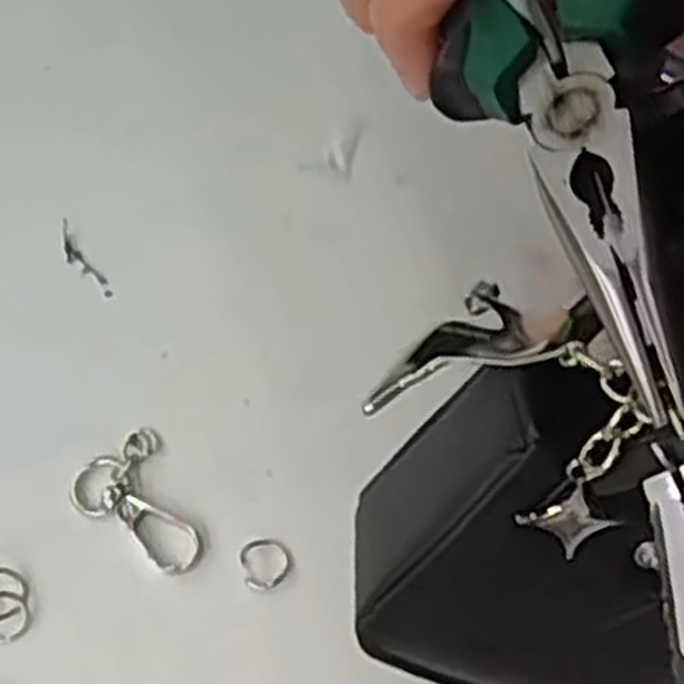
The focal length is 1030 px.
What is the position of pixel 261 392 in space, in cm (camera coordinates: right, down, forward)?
(-2.2, 1.4, 28.5)

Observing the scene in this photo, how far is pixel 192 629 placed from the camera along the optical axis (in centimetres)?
25.9

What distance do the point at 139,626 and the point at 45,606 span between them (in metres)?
0.03

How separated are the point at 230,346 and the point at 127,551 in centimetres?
6.2

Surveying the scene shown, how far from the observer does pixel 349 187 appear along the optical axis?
309 millimetres

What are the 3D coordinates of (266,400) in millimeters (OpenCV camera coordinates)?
(-20, 16, 285)

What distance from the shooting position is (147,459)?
27.9cm

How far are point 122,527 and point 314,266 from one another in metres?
0.09

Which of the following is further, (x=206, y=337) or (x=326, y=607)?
(x=206, y=337)

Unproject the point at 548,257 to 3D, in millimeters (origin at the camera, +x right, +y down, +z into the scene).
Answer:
(60, -24, 293)

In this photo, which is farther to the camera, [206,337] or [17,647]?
[206,337]

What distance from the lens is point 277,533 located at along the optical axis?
0.27 meters

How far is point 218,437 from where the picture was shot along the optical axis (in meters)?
0.28

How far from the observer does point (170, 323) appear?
296 mm

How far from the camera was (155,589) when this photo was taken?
264 millimetres

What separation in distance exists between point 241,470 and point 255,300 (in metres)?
0.05

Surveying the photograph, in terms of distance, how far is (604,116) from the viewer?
176 mm

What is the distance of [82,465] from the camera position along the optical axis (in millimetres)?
279

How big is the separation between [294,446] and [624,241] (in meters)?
0.14

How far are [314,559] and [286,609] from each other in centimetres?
1.4

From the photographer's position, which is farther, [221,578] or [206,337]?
[206,337]
